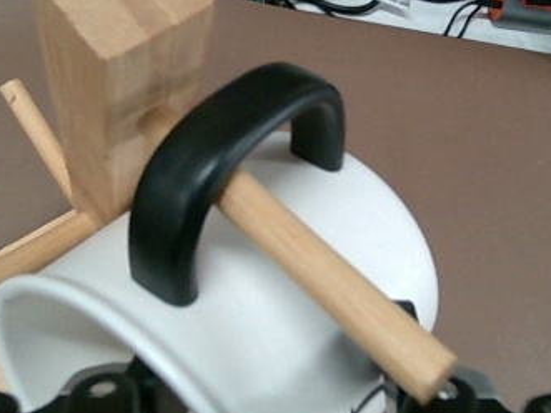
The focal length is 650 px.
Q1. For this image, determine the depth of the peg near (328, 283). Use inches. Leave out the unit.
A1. 4.5

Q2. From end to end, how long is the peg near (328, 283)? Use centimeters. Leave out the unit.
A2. 5.1

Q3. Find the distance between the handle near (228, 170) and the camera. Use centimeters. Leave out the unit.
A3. 11.9

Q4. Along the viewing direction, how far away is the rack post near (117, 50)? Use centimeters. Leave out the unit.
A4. 11.2

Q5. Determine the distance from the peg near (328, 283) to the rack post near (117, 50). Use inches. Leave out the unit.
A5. 2.2

